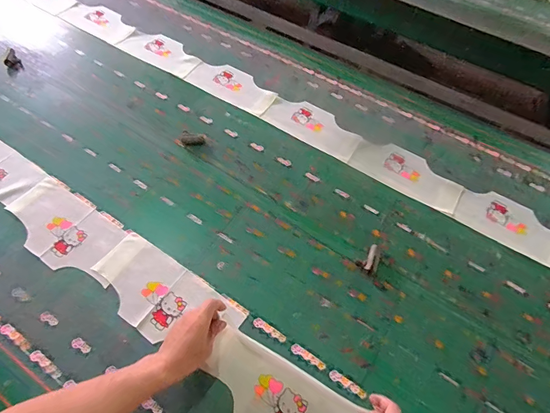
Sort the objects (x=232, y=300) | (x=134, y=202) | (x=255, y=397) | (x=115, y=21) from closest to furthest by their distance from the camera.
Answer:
1. (x=255, y=397)
2. (x=232, y=300)
3. (x=134, y=202)
4. (x=115, y=21)

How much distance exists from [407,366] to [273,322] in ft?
0.77

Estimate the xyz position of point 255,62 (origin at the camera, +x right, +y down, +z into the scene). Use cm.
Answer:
(-6.2, -43.1, 105.8)

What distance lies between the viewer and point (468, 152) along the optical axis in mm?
976

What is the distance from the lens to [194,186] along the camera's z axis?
786 millimetres

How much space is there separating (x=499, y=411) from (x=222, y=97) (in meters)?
0.86

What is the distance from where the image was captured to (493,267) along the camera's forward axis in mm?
790

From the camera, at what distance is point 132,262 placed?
2.147 ft

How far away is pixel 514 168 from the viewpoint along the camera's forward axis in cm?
94.6

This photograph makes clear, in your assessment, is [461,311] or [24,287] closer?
[24,287]

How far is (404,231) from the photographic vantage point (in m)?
0.80

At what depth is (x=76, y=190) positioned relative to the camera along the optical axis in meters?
0.73

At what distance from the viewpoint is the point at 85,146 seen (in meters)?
0.80

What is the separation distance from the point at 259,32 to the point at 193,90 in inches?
16.89

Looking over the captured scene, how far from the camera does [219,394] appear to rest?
0.57 m

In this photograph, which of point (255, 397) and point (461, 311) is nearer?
point (255, 397)

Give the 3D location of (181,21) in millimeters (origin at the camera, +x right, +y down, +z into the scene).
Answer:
(-306, -607, 1129)

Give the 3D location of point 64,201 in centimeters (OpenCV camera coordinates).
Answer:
(-44.0, -1.2, 70.0)

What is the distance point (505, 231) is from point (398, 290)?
0.30 metres

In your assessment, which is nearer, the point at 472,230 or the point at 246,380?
the point at 246,380

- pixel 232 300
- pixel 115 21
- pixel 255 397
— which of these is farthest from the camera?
pixel 115 21

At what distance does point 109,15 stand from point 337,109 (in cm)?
81.7

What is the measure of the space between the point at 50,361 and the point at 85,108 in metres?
0.60
